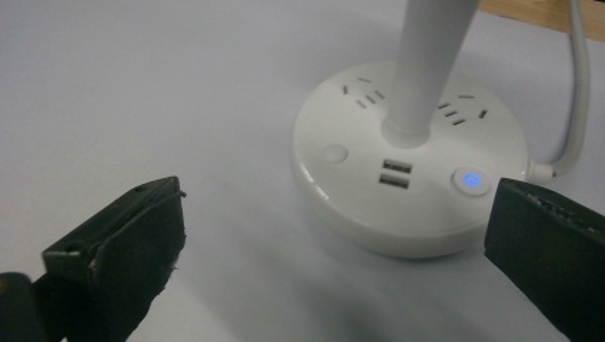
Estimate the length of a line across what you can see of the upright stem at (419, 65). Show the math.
True size ≈ 2.1 cm
Opposite edges: (398, 57), (447, 76)
Size in pixels = sqrt((447 - 398)^2 + (76 - 57)^2) = 53 px
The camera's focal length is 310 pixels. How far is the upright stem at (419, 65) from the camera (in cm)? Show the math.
Distance = focal length * true size / size in pixels = 310 * 2.1 / 53 = 12.3 cm
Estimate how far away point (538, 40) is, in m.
0.236
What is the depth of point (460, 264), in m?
0.150
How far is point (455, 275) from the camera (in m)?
0.147
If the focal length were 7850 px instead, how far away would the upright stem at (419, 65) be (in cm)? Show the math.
Distance = focal length * true size / size in pixels = 7850 * 2.1 / 53 = 311.0 cm
